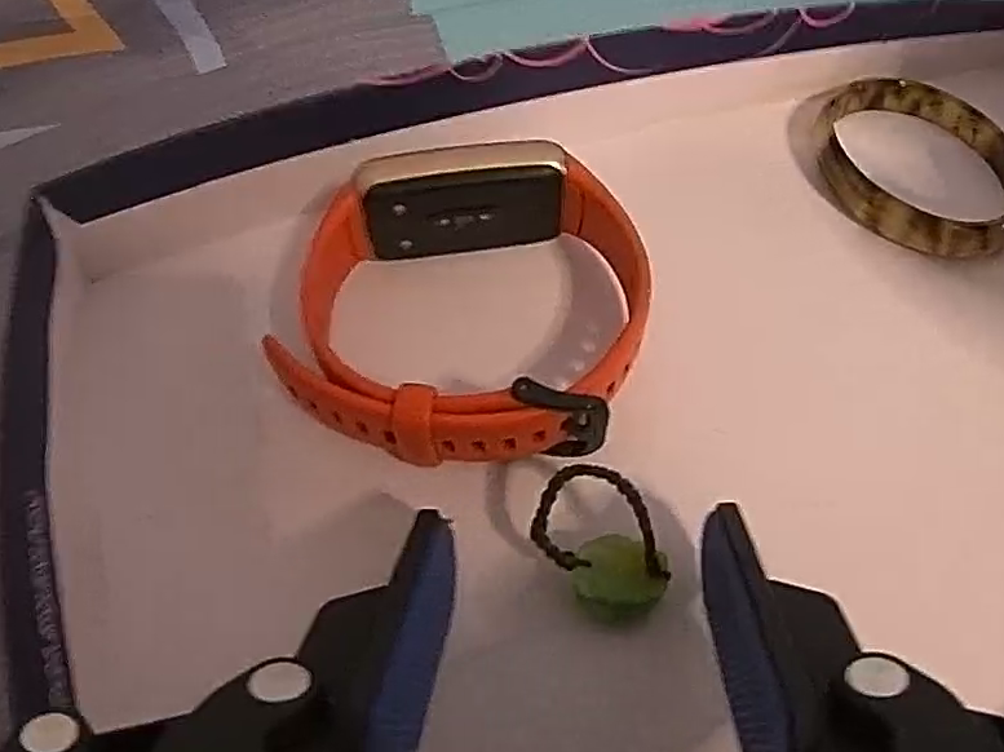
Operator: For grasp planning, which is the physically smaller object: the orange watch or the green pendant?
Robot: The green pendant
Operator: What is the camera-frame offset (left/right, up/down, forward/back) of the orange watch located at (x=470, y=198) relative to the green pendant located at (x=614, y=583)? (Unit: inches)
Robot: Left: 1.1in / up: 2.6in / forward: 1.3in
